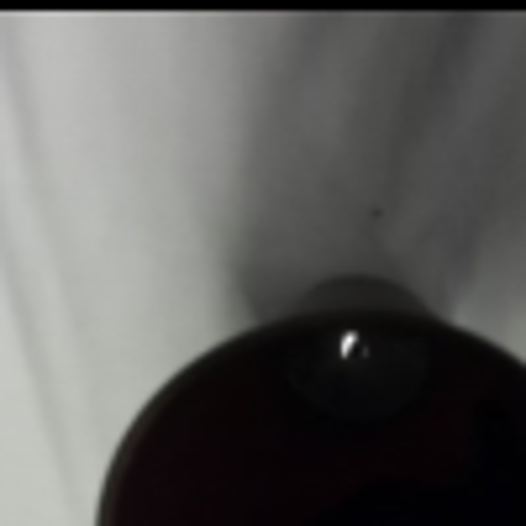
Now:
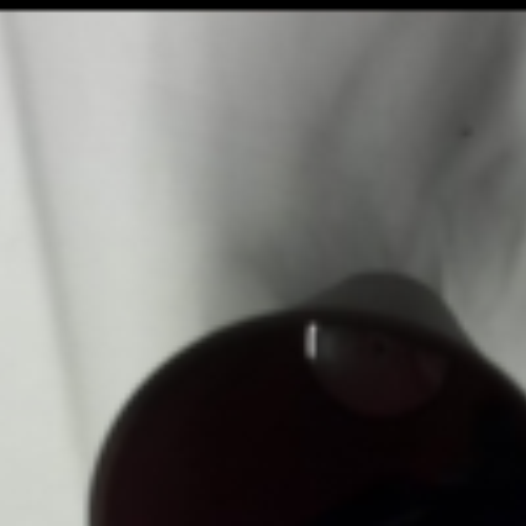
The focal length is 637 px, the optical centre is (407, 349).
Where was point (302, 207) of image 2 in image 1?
[207, 304]
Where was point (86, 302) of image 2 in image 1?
out of view
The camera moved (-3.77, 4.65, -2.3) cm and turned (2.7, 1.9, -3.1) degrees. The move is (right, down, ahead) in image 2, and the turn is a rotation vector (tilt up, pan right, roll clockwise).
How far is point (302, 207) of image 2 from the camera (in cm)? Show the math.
Same point in image 1: (207, 304)
Lens distortion: small
With the camera's turn undone = (207, 304) rotated by (-2.7, -1.9, 3.1) degrees = (186, 322)
Disparity in x = 186 - 302 = -116 px
Pixels from centre = 186 - 407 = -221 px
Depth = (focal length · move right - pixels from centre · move ahead) / disparity = (637 · (-3.77) - (-221) · (-2.3)) / (-116) = (-2401.49 - 508.3) / (-116) = -2909.79 / (-116) = 25.1 cm
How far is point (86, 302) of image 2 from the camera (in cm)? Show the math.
Same point in image 1: out of view, so can't triangulate
Depth by eye ≈ 25.5 cm
